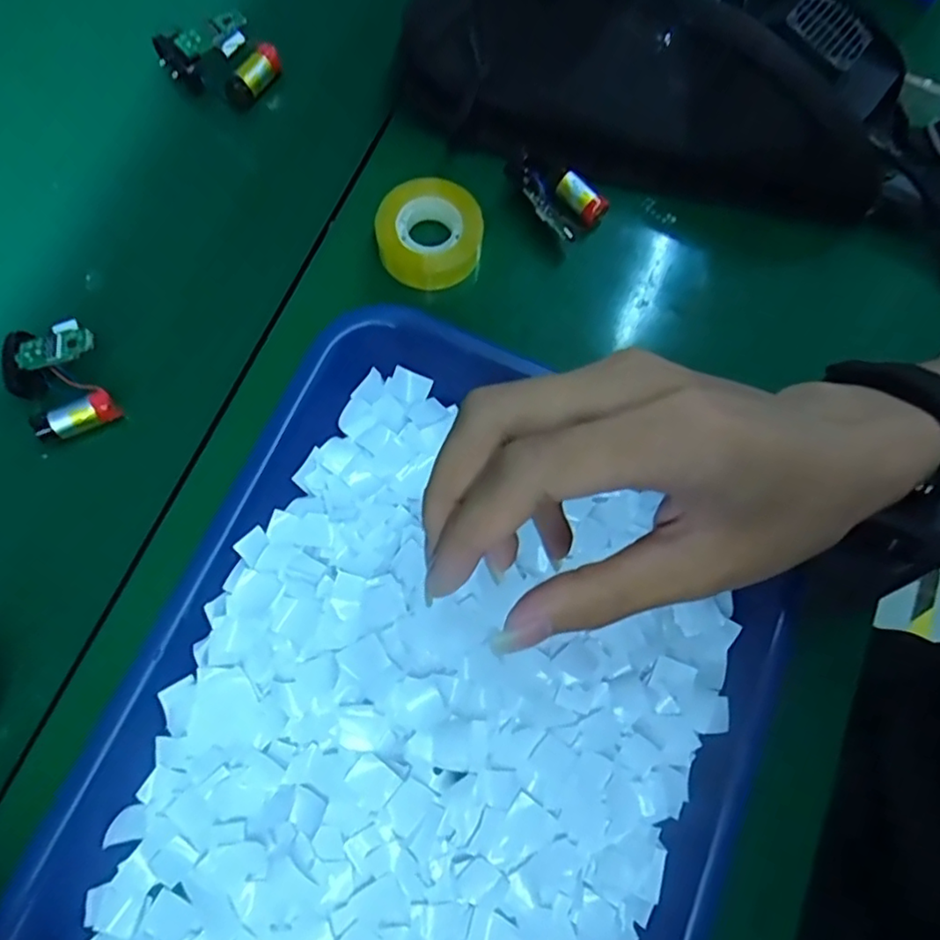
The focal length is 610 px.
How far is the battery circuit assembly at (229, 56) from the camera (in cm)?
35.7
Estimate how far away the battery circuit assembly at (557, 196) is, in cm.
34.0
